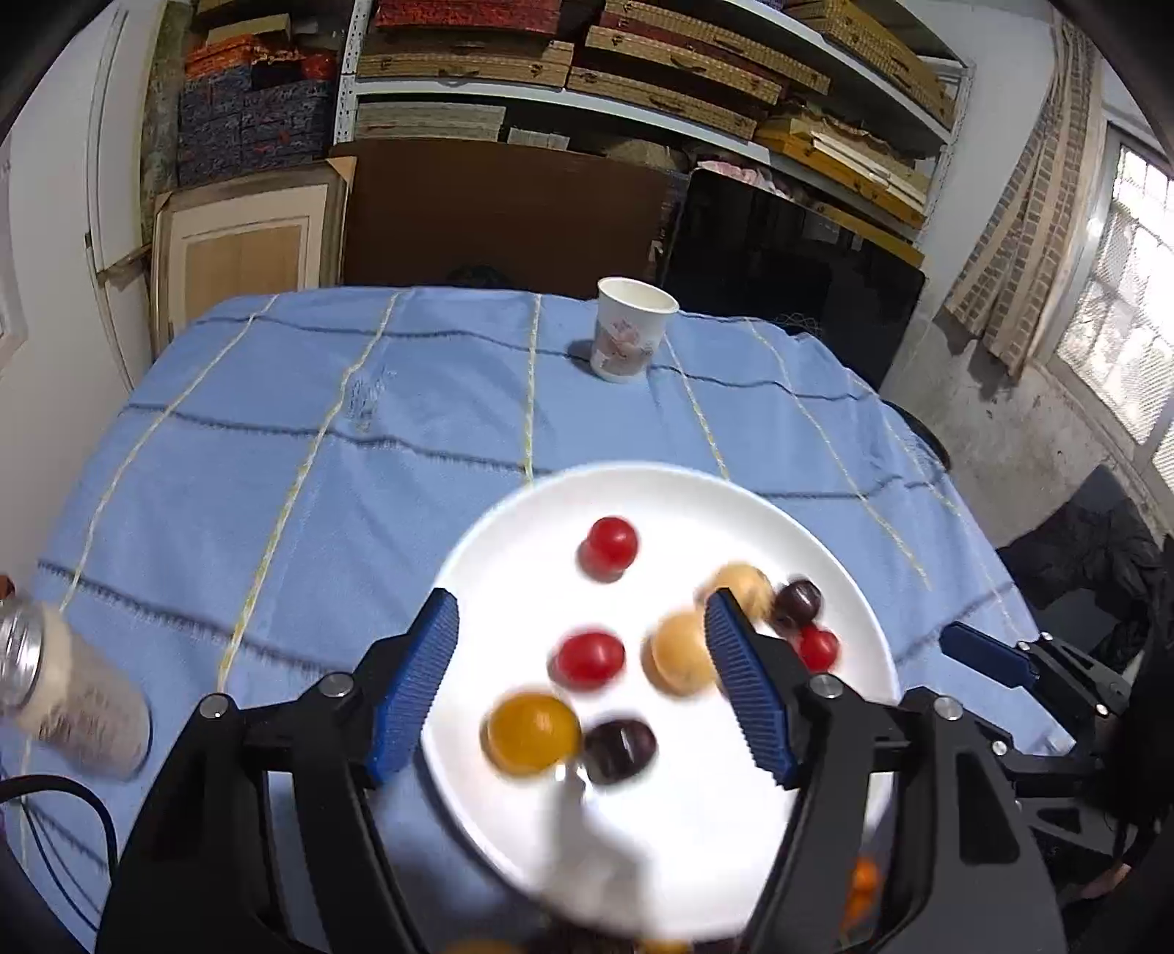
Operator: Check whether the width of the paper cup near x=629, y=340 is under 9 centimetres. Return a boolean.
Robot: true
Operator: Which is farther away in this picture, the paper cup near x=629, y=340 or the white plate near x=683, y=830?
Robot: the paper cup
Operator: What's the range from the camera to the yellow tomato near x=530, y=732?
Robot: 15.0 centimetres
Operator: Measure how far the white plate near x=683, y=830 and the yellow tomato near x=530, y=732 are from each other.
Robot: 9.1 centimetres
